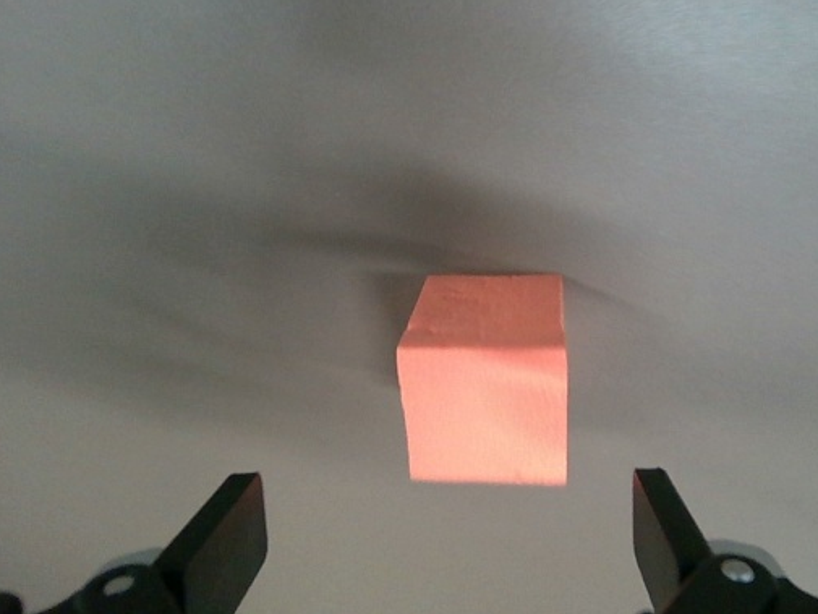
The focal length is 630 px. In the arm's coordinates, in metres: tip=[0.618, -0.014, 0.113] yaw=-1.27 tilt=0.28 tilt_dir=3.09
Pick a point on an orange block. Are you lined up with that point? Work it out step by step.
Orange block: pixel (481, 350)
Where the gripper would land: (473, 374)
Gap right in the image ≈ 0.004 m
Gap up in the image ≈ 0.009 m
Image right, in the arm's axes = (cos(yaw), sin(yaw)) = (cos(-1.27), sin(-1.27)) = (0.296, -0.955)
Image up, in the arm's axes = (-sin(yaw), cos(yaw)) = (0.955, 0.296)
Move = gap right · image right + gap up · image up = 0.004 · (0.296, -0.955) + 0.009 · (0.955, 0.296) = (0.010, -0.001) m
New position = tip + move = (0.618, -0.014) + (0.010, -0.001) = (0.628, -0.015) m
Length of the move = √(0.010² + (-0.001)²) = 0.010 m
Lined up (within 0.02 m)? 0.010 < 0.02, so yes
